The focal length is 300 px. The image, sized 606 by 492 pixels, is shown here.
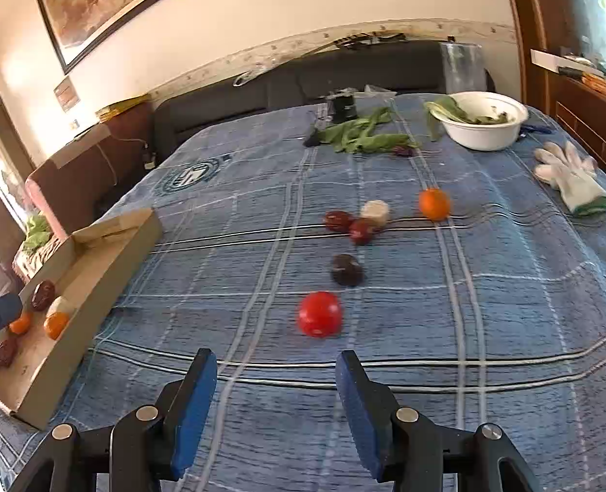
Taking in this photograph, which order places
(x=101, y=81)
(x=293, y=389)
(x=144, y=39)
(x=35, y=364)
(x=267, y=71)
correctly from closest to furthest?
(x=293, y=389)
(x=35, y=364)
(x=267, y=71)
(x=144, y=39)
(x=101, y=81)

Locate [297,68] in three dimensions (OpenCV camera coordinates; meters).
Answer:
(-0.006, -0.850, 1.247)

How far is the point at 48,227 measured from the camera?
1740 millimetres

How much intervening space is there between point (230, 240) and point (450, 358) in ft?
0.79

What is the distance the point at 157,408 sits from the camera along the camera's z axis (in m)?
0.07

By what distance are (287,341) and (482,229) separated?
0.20 meters

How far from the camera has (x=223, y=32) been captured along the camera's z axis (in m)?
1.35

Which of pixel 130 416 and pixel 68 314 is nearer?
pixel 130 416

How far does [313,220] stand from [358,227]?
0.06 metres

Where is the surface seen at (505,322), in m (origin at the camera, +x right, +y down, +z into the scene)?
(0.138, 0.046, 0.163)

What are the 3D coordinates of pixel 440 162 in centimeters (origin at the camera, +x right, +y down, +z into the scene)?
(17.5, -10.8, 34.2)

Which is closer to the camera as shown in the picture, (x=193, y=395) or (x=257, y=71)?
(x=193, y=395)

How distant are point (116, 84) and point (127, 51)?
0.29 metres

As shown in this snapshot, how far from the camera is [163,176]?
56.2 centimetres

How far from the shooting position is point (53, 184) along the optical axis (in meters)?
1.12

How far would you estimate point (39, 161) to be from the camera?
2.34m

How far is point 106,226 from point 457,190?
1.533 ft

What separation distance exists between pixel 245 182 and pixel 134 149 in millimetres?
1583

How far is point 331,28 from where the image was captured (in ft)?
4.07

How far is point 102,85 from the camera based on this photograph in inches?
65.93

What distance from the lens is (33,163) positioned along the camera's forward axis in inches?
91.16

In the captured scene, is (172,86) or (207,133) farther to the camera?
(172,86)

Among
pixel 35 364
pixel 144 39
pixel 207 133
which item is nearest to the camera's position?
pixel 35 364
